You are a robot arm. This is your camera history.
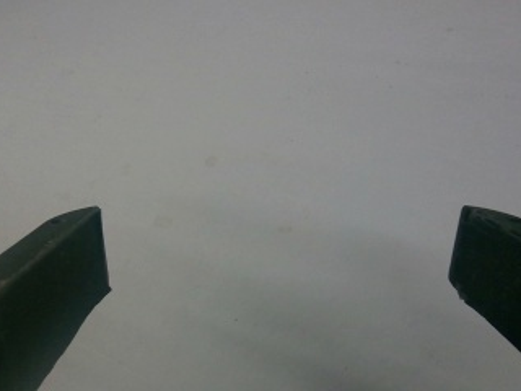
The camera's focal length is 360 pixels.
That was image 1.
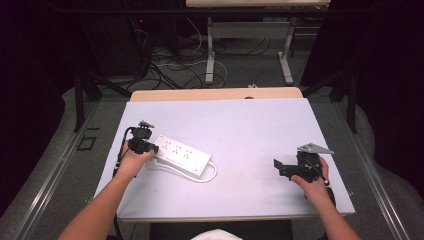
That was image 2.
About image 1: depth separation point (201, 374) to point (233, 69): 122 mm
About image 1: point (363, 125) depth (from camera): 198 mm
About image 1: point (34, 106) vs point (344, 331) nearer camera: point (344, 331)
